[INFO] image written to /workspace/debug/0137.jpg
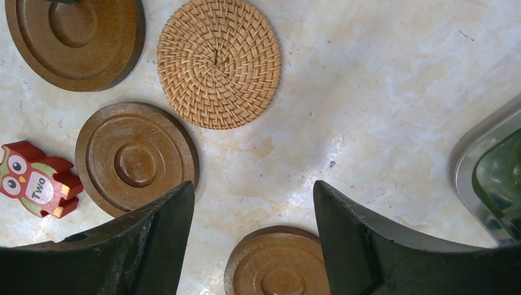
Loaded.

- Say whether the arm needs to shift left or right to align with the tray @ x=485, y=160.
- right
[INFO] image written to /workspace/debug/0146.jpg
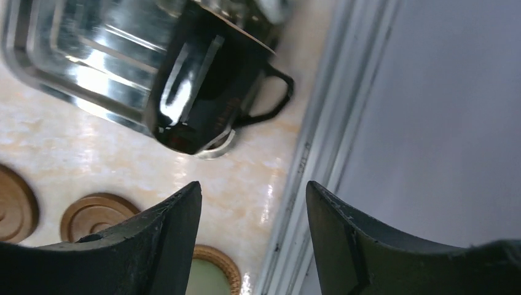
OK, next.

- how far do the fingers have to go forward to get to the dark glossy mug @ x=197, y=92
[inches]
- 3.5 inches
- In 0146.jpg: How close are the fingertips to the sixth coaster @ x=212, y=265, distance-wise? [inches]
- 8.2 inches
